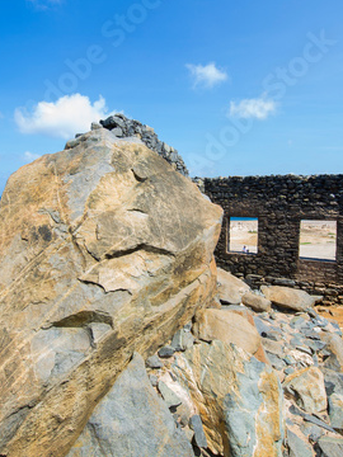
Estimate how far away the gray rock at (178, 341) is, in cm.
362.0
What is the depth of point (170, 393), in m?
3.09
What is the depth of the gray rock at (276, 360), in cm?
418.9
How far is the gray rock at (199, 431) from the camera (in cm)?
298.4
